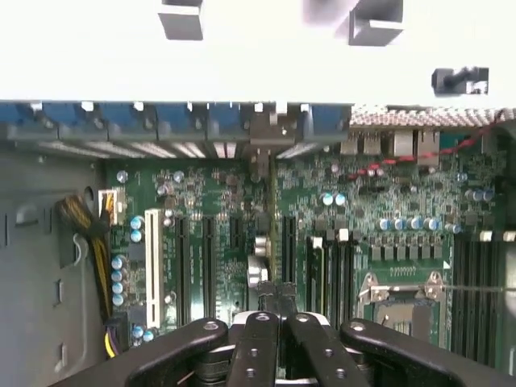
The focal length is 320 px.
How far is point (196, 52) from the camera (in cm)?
9.3
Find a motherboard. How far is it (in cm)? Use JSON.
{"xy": [372, 245], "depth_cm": 25.4}
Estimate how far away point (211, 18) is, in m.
0.253
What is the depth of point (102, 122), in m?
0.128
